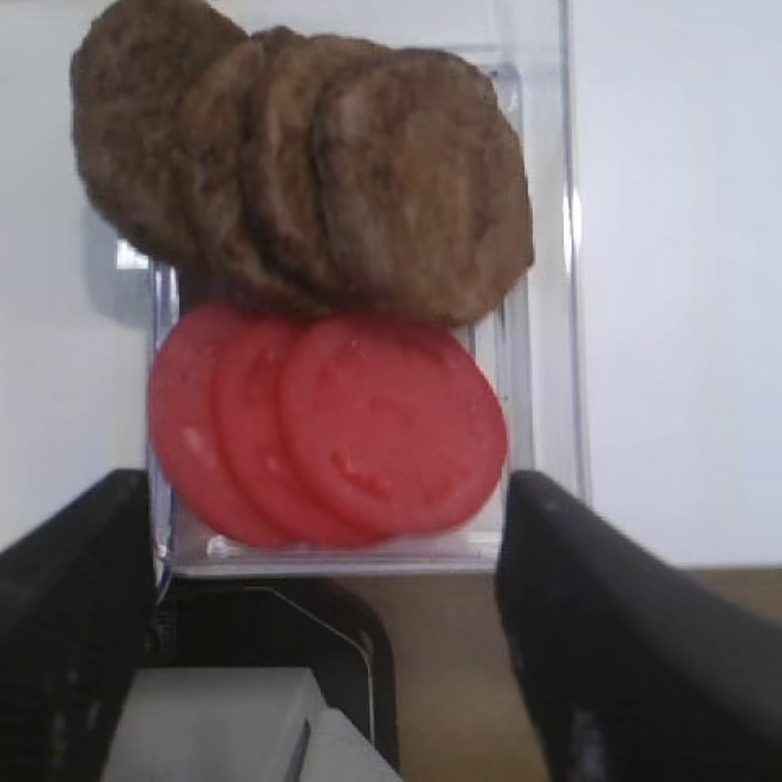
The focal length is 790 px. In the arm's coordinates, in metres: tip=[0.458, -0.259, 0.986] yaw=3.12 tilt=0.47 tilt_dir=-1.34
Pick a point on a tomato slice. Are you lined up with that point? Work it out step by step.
Tomato slice: at (388, 411)
Going straight down, the gripper lands at: (373, 479)
Gap right in the image ≈ 0.004 m
Gap up in the image ≈ 0.020 m
Image right, in the arm's axes = (cos(yaw), sin(yaw)) = (cos(3.12), sin(3.12)) = (-1.000, 0.022)
Image up, in the arm's axes = (-sin(yaw), cos(yaw)) = (-0.022, -1.000)
Move = gap right · image right + gap up · image up = 0.004 · (-1.000, 0.022) + 0.020 · (-0.022, -1.000) = (-0.004, -0.020) m
New position = tip + move = (0.458, -0.259) + (-0.004, -0.020) = (0.454, -0.279) m
Length of the move = √((-0.004)² + (-0.020)²) = 0.02040 m
Lined up (within 0.02 m)? 0.02040 ≥ 0.02, so no
